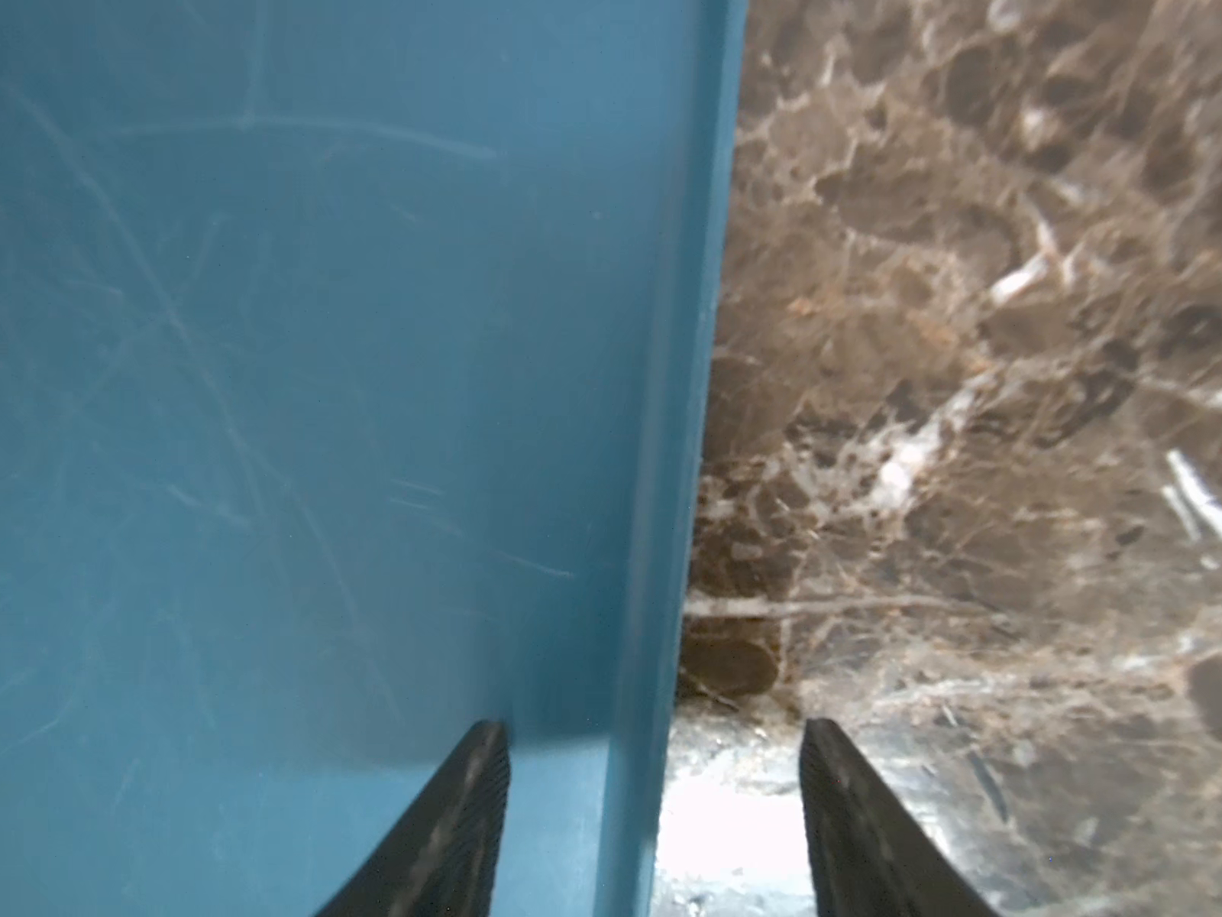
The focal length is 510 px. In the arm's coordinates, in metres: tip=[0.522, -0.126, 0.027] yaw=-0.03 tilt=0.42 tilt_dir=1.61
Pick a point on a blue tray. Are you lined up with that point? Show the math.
Blue tray: pixel (325, 250)
Spot straight below the gripper: (653, 730)
Gap right in the image ≈ -0.060 m
Gap up in the image ≈ 0.086 m
Image right, in the arm's axes = (cos(yaw), sin(yaw)) = (cos(-0.03), sin(-0.03)) = (1.000, -0.030)
Image up, in the arm's axes = (-sin(yaw), cos(yaw)) = (0.030, 1.000)
Move = gap right · image right + gap up · image up = -0.060 · (1.000, -0.030) + 0.086 · (0.030, 1.000) = (-0.057, 0.088) m
Target = tip + move = (0.522, -0.126) + (-0.057, 0.088) = (0.465, -0.038) m
Distance to move = √((-0.057)² + 0.088²) = 0.105 m
Lined up (within 0.02 m)? 0.105 ≥ 0.02, so no
